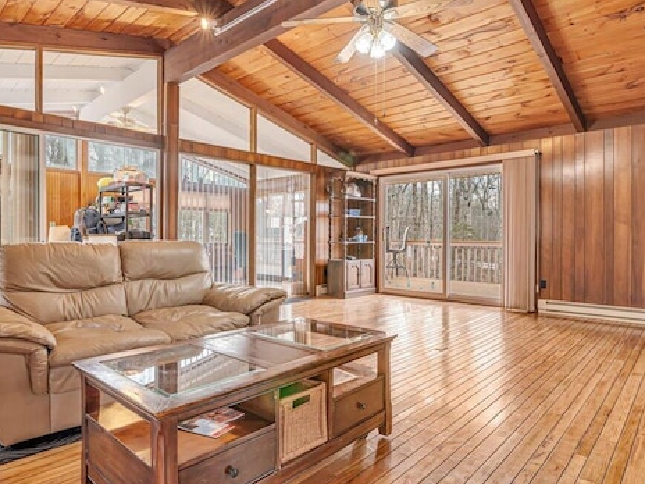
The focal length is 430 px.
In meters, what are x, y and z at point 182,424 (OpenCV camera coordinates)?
(-0.56, 0.73, 1.73)

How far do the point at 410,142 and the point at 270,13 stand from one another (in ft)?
12.1

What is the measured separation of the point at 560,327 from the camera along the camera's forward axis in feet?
15.6

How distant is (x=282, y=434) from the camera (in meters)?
1.64

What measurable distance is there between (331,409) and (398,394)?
1092 millimetres

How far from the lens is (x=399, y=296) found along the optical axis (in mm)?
6930

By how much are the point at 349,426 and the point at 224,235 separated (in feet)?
13.7

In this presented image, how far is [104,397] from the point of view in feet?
7.03

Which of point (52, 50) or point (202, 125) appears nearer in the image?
point (52, 50)

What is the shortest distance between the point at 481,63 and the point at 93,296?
435cm

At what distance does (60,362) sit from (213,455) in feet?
3.75

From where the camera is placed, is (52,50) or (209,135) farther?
(209,135)

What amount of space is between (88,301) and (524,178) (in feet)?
17.1

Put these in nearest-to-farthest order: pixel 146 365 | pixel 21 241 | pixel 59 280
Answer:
pixel 146 365 < pixel 59 280 < pixel 21 241

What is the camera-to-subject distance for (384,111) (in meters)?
6.05

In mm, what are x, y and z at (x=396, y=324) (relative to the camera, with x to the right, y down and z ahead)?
(837, 924, 4822)

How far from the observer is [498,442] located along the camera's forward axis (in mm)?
2152

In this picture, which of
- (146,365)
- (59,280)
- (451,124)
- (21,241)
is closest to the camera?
(146,365)

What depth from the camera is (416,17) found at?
403 cm

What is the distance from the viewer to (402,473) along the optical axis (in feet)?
6.18

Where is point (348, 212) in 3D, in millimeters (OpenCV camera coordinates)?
(429, -500, 7084)

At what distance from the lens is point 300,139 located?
6693 millimetres

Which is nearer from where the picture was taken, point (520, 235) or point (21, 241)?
point (21, 241)
